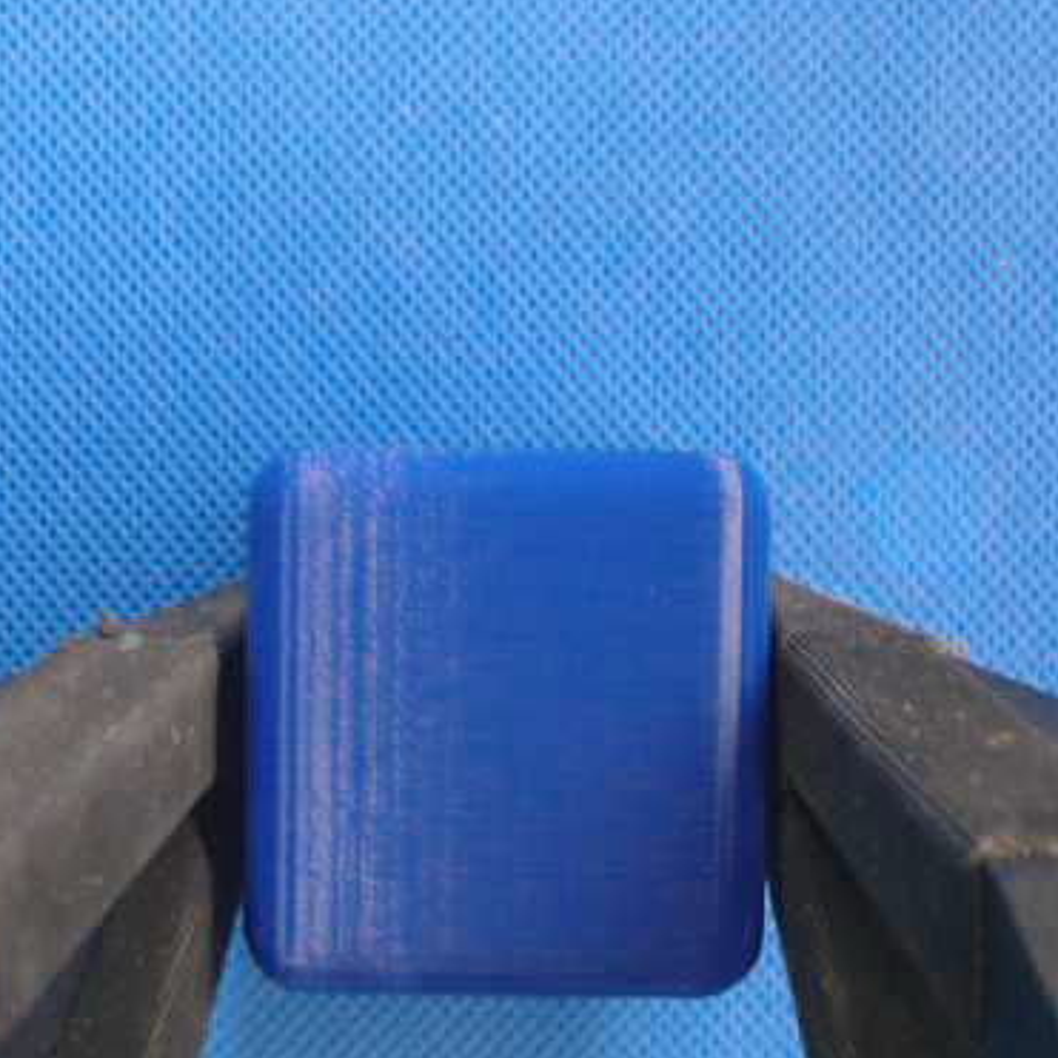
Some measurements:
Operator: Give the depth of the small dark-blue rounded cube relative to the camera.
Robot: Estimated at 130 millimeters.
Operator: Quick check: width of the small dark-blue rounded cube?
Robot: That'd be about 38 millimeters.
